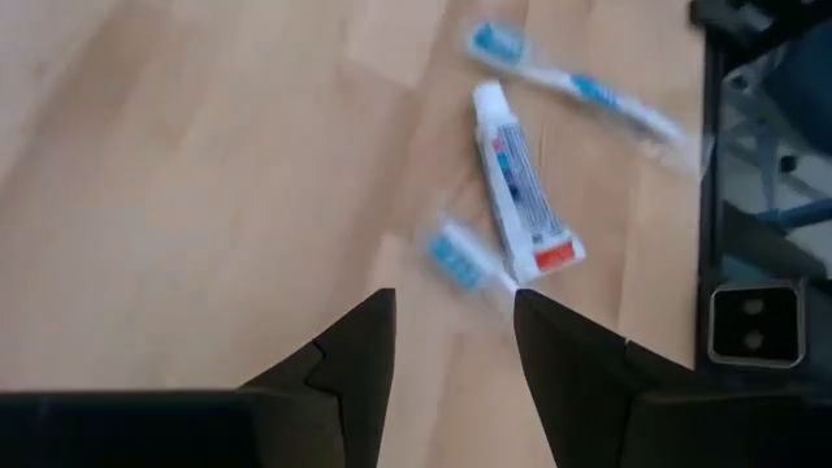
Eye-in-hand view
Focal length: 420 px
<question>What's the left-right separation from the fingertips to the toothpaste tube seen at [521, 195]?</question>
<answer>Estimate: 4.2 cm to the right.</answer>
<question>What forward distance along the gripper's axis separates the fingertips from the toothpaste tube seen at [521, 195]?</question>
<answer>About 11.6 cm along the axis.</answer>
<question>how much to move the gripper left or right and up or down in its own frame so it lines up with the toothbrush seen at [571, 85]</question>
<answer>You'd move 8.3 cm to the right and 5.6 cm up.</answer>
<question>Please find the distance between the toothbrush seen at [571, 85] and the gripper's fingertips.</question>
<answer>20.4 cm from the fingertips.</answer>
